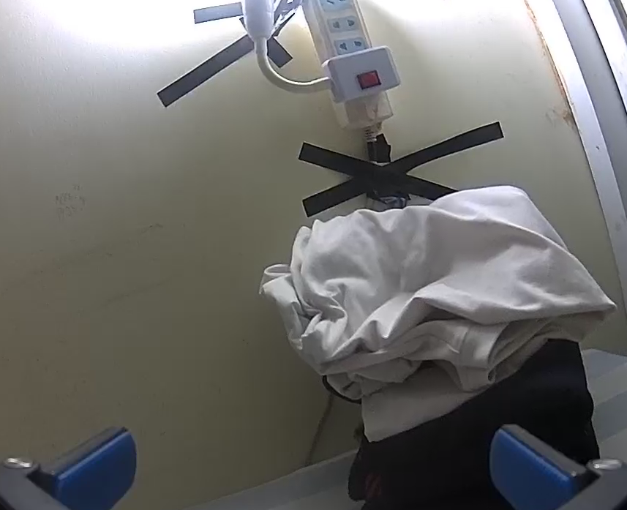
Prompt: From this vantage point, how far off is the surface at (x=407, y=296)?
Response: 42.0 centimetres.

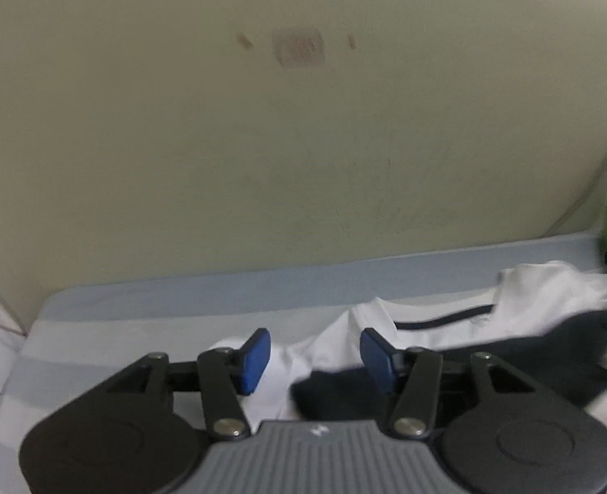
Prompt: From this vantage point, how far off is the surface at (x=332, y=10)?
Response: 13.9 centimetres.

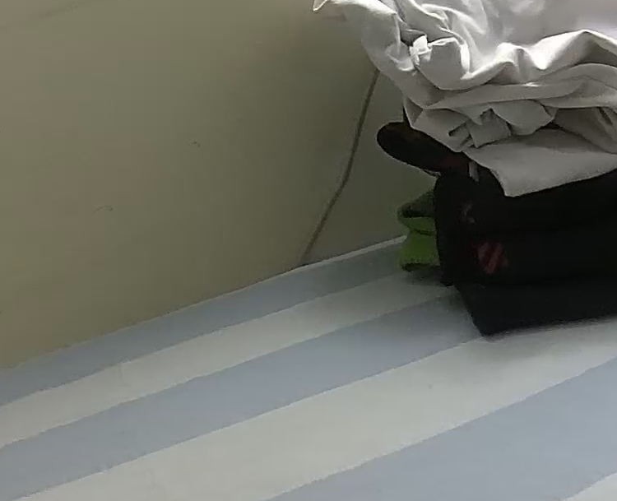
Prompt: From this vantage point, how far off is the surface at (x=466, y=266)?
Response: 34.2 centimetres.

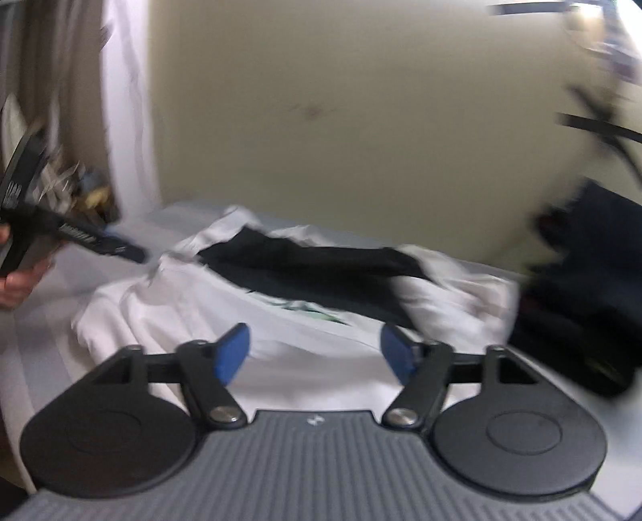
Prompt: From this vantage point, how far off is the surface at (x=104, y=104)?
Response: 53.5 centimetres.

